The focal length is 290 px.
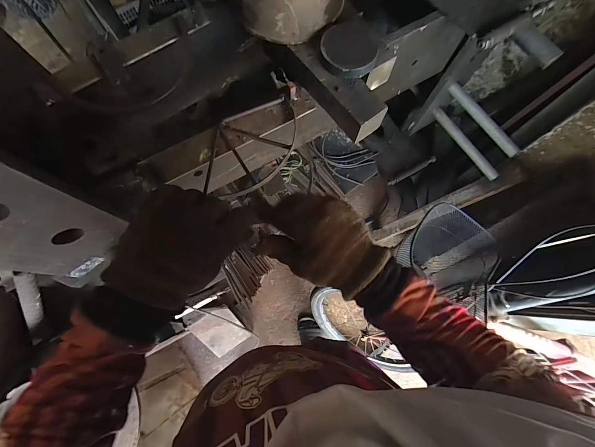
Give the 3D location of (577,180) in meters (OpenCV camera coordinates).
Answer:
(0.733, -0.112, 0.753)

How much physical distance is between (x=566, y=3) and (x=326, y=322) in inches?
46.90

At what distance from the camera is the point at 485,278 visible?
2.326 ft

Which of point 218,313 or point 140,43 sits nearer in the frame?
point 140,43

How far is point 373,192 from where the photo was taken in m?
1.397

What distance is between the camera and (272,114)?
43.5 centimetres

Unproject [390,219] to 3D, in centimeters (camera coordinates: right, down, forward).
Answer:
(45.5, -2.0, 140.0)

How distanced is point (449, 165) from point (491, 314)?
0.654 metres

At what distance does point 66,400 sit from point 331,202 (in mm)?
294

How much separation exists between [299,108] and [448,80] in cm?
46.3

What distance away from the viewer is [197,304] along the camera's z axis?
3.361 feet

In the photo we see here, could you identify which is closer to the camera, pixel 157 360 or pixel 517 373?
pixel 517 373

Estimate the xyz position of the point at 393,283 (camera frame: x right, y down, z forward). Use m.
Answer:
(0.107, 0.067, 0.321)

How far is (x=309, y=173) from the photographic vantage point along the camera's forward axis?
1023 millimetres

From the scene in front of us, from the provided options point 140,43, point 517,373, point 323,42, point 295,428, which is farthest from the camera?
point 140,43

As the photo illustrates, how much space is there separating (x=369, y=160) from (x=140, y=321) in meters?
0.933

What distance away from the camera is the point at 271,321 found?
129.8 centimetres

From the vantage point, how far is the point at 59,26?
1.623m

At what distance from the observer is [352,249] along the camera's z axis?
31.2 centimetres

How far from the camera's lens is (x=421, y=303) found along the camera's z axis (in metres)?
0.307

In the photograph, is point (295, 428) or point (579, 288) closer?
point (295, 428)

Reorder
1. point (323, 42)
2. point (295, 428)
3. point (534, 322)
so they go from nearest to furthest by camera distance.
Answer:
point (295, 428), point (323, 42), point (534, 322)

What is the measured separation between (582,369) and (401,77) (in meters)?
1.112
